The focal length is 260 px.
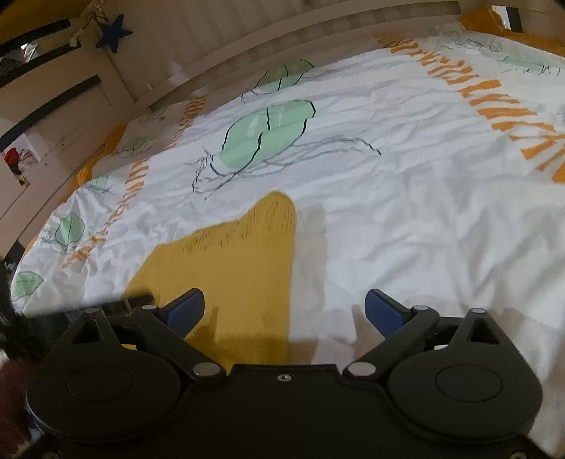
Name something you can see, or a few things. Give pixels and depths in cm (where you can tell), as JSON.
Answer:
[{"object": "bed cover", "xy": [405, 197], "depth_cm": 22.9}, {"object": "blue star", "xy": [113, 31]}]

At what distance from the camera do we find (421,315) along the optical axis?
0.267ft

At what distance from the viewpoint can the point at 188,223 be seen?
391 mm

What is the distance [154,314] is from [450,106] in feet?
1.373

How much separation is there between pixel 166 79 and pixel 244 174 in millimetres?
1126

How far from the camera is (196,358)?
2.37 inches

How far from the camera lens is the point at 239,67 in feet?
3.444

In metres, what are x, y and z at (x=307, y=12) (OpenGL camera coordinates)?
(0.088, 0.895, -0.803)

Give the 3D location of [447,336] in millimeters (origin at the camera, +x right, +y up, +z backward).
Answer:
(57, -37, -75)

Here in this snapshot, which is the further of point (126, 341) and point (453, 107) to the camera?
point (453, 107)

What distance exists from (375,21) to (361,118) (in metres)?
0.854

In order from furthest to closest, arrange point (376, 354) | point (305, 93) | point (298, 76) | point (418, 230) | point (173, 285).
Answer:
point (298, 76)
point (305, 93)
point (173, 285)
point (418, 230)
point (376, 354)

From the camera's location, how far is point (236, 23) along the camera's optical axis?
896mm

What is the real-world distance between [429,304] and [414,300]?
1.1 centimetres

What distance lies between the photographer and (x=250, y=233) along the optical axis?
243 millimetres

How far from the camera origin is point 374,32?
79.1cm

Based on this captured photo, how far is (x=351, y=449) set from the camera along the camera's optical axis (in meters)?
0.034

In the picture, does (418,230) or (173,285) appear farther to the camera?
(173,285)
